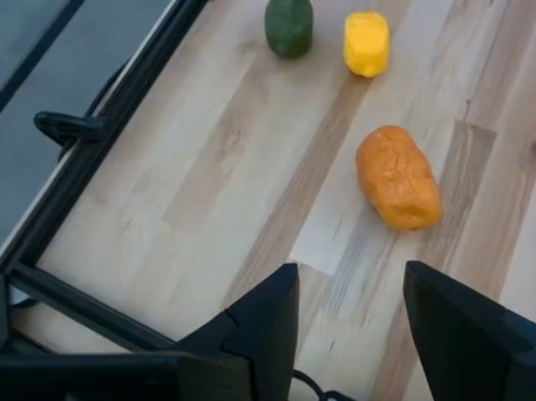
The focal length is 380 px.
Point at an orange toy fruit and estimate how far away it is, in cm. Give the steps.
Position in the image: (399, 187)
Endpoints: (373, 132), (421, 228)
Span in pixels = √((421 - 373)² + (228 - 132)²) = 107 px
Physical span ≈ 8.9 cm
Depth = focal length · physical span / span in pixels = 380 · 8.9 / 107 = 31.6 cm
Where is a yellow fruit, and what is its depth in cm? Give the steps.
Position in the image: (365, 29)
Endpoints: (344, 44), (388, 44)
Span in pixels = 388 - 344 = 44 px
Physical span ≈ 4.2 cm
Depth = focal length · physical span / span in pixels = 380 · 4.2 / 44 = 36.3 cm
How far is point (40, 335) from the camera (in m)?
0.341
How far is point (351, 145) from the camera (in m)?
0.369
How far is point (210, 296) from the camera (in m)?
0.340
